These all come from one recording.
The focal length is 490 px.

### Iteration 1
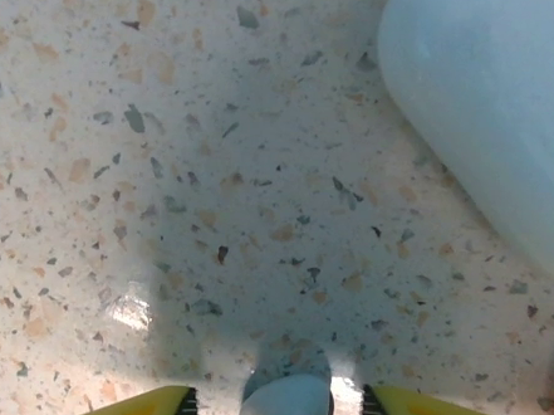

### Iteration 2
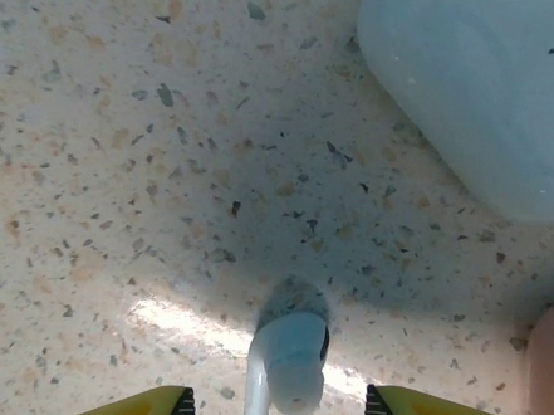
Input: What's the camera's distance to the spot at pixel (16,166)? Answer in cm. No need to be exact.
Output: Estimated at 12 centimeters.
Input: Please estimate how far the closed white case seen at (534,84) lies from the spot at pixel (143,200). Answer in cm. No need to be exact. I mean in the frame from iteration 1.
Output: Roughly 7 centimeters in a straight line.
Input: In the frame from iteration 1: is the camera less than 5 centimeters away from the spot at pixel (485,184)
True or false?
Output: False.
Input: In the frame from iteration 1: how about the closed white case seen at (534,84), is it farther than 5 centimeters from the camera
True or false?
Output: True.
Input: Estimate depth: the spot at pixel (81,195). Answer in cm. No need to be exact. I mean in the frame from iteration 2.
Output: Estimated at 12 centimeters.
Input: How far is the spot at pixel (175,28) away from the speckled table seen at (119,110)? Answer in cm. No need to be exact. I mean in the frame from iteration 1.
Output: Just about 2 centimeters.
